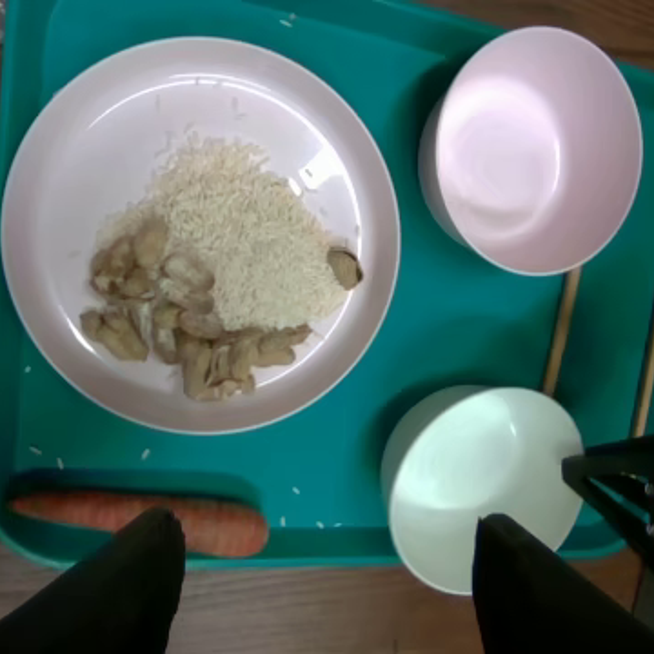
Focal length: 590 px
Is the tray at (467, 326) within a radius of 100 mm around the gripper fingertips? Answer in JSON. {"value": false}
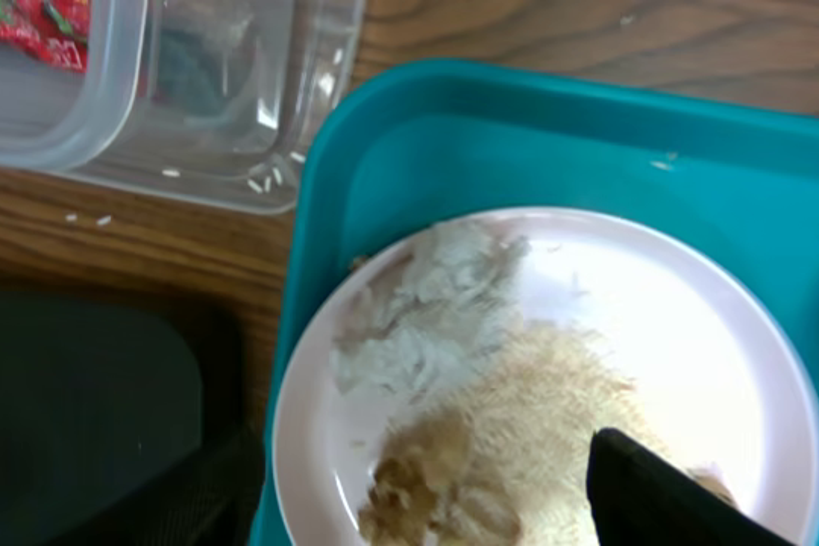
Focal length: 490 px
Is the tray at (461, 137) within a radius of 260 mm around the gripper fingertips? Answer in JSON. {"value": true}
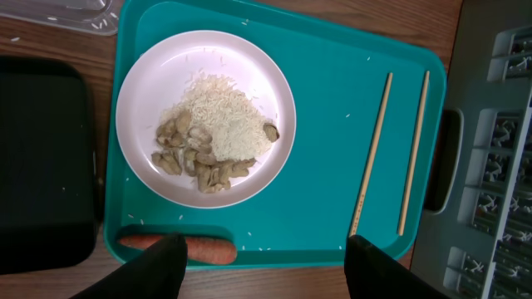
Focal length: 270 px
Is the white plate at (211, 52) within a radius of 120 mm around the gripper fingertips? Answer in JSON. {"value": false}
